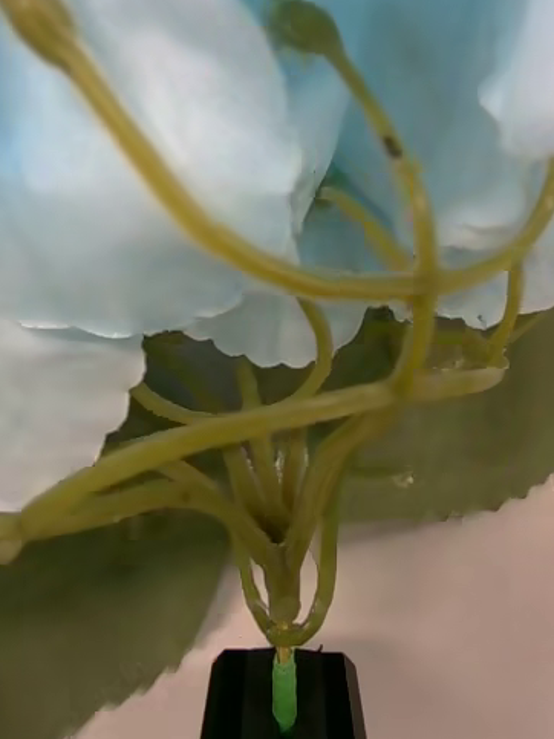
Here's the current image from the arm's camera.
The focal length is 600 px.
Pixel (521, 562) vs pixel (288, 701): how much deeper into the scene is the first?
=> 3.8 cm
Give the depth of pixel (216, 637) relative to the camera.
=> 12.1 cm
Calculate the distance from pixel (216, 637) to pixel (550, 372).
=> 8.8 cm
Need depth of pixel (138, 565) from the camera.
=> 11.9 cm
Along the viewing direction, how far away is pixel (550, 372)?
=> 12.4 cm
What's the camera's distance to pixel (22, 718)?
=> 11.8 cm
